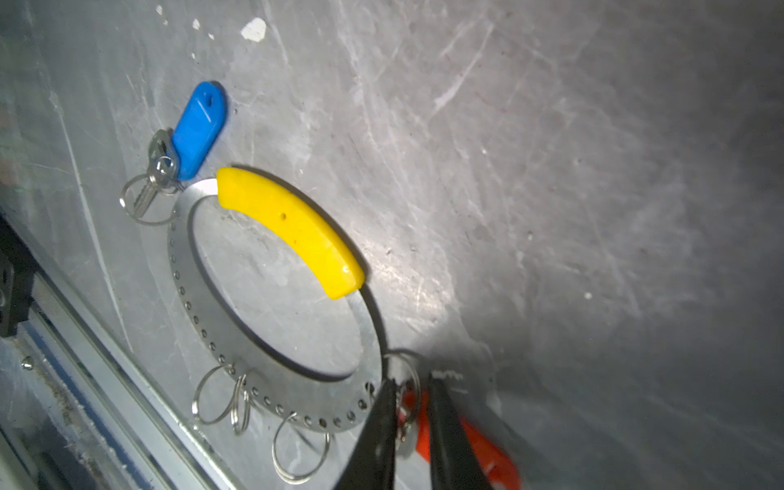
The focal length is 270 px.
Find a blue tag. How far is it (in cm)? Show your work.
Location: (199, 125)
Edges: (180, 164), (218, 88)
Apparent size = sqrt((218 - 180)**2 + (164 - 88)**2) = 85 px
Actual size ~ 4.1 cm
Distance = focal length * actual size / apparent size = 270 * 4.1 / 85 = 13.0 cm
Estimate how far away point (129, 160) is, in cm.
15.1
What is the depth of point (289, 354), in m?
0.12
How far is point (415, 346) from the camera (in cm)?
10.1
